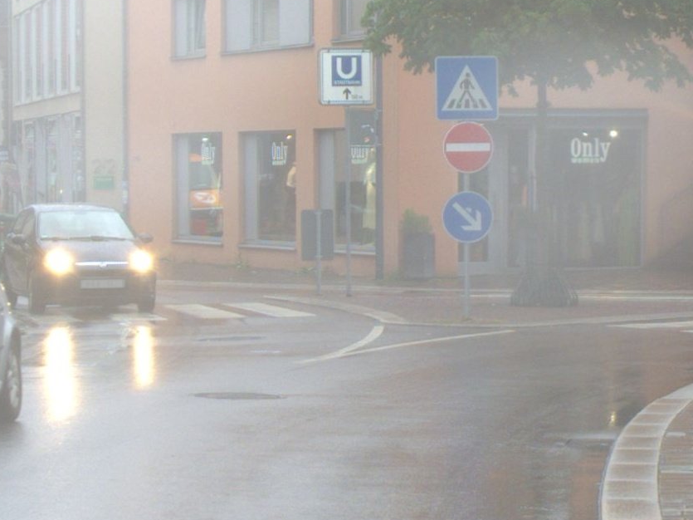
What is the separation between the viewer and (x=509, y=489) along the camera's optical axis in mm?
33430

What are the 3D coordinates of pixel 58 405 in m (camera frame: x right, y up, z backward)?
(-2.21, -1.11, -21.77)

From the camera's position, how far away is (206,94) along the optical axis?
59210 mm

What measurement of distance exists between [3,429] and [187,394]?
355 centimetres

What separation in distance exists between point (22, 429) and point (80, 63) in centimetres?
5486

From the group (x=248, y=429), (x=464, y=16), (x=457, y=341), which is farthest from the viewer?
(x=464, y=16)

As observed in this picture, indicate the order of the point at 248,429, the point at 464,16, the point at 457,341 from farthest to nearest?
the point at 464,16
the point at 457,341
the point at 248,429

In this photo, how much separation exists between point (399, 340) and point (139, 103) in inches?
1446

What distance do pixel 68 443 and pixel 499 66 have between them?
1601cm

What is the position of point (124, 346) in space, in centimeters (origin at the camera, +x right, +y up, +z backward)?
(-294, -114, -3752)

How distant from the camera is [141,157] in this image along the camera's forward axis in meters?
66.7

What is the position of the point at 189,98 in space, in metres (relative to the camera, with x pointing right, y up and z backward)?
(-3.33, 3.41, -60.25)

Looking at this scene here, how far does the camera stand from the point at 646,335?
1300 inches

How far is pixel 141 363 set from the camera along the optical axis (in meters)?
37.6

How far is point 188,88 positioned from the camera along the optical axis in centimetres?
6028

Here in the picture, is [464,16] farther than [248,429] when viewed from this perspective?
Yes

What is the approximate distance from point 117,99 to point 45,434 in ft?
153

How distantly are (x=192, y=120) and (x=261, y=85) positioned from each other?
13.8ft

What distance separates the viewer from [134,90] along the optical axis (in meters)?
66.6

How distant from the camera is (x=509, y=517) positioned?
3342 cm

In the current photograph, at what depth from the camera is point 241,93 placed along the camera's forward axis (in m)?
57.2

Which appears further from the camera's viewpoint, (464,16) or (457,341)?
(464,16)
